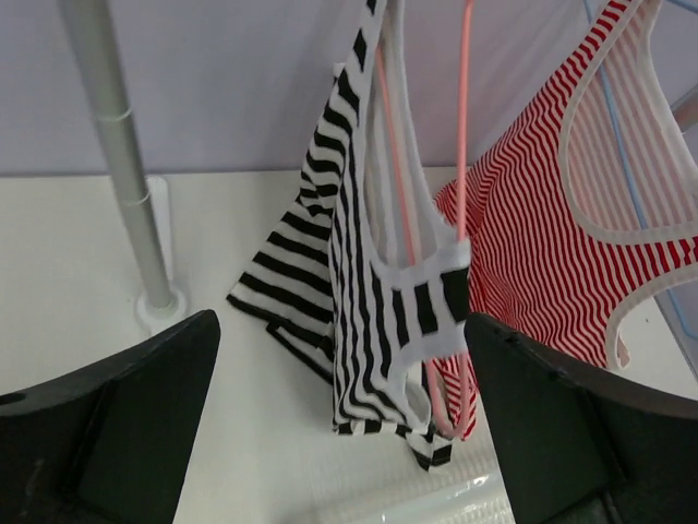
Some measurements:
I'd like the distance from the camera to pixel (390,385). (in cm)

Roughly 30.9 cm.

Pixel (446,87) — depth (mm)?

About 571 mm from the camera.

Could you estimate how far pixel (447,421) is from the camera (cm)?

Maybe 53.2 cm.

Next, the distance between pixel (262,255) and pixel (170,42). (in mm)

I'd say 271 mm.

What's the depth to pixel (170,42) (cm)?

It's 42.2 cm away.

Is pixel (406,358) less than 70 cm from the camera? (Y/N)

Y.

